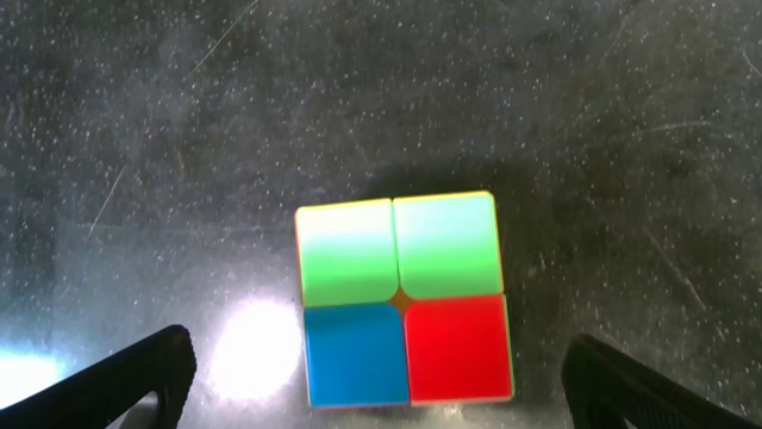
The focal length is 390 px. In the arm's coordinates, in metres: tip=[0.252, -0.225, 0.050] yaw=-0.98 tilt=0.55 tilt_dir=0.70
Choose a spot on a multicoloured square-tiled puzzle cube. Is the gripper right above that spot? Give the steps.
Multicoloured square-tiled puzzle cube: pixel (408, 341)
Spot straight below the gripper: (380, 338)
Offset right in the picture ~ 0.008 m
Offset up in the picture ~ 0.001 m
Picture right, in the arm's axes = (cos(yaw), sin(yaw)) = (cos(-0.98), sin(-0.98)) = (0.557, -0.830)
Picture up, in the arm's axes = (-sin(yaw), cos(yaw)) = (0.830, 0.557)
Move = offset right * picture right + offset up * picture up = 0.008 * (0.557, -0.830) + 0.001 * (0.830, 0.557) = (0.005, -0.006) m
Target = tip + move = (0.252, -0.225) + (0.005, -0.006) = (0.257, -0.231) m
Distance to move = sqrt(0.005**2 + (-0.006)**2) = 0.008 m
Lined up (within 0.02 m)? 0.008 < 0.02, so yes
